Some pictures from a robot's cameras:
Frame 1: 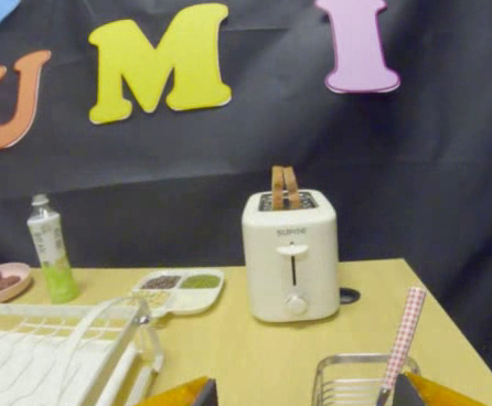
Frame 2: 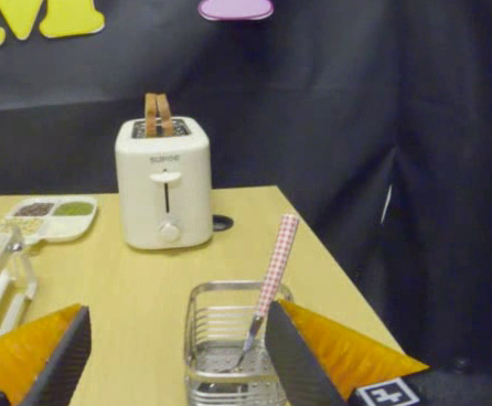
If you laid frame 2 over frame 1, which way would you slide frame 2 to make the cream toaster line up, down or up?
down

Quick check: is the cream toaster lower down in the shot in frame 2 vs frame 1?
no

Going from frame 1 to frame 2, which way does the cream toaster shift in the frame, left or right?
left

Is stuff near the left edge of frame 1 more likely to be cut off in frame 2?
yes

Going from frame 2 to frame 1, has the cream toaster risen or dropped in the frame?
dropped

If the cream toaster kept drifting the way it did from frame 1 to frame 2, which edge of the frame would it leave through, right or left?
left

